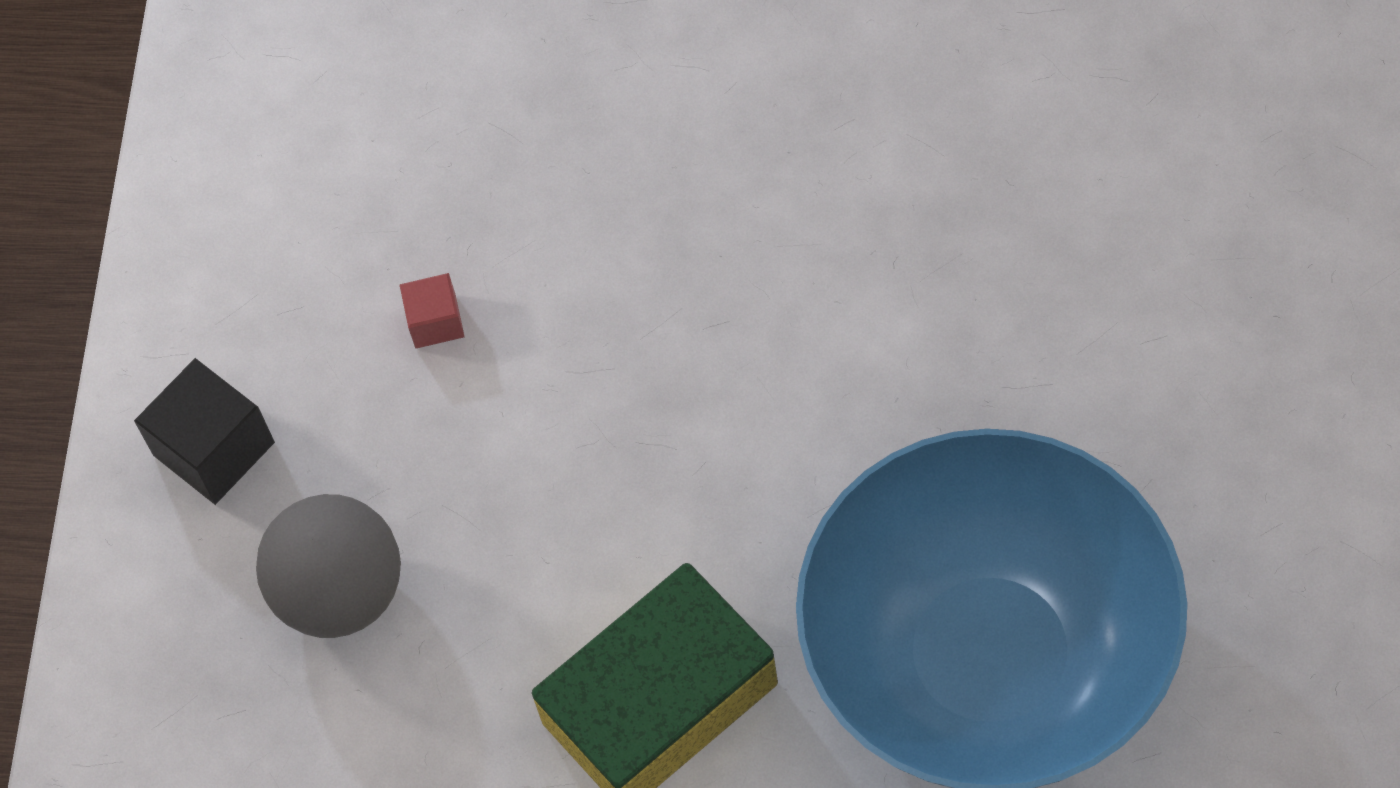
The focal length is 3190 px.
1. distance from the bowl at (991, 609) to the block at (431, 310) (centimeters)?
31 cm
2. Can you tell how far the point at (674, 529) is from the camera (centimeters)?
151 cm
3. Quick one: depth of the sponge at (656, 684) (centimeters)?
143 cm
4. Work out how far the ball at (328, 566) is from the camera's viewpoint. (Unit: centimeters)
145 cm
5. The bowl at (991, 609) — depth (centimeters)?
148 cm
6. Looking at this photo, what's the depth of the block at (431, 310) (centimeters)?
154 cm
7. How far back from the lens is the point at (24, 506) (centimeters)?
239 cm
